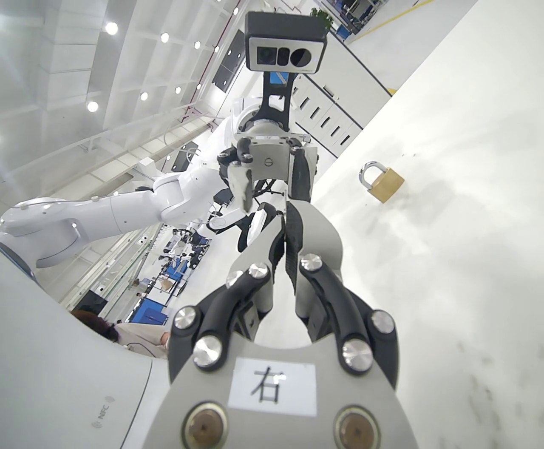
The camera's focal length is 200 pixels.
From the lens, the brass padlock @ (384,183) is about 0.292 m away.
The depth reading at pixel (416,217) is 0.243 m.
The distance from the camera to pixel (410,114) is 0.360 m.
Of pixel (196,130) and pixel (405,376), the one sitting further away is pixel (196,130).
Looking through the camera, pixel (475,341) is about 0.138 m away.
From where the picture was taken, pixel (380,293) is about 0.232 m away.
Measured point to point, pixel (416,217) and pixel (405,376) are 0.167 m apart.
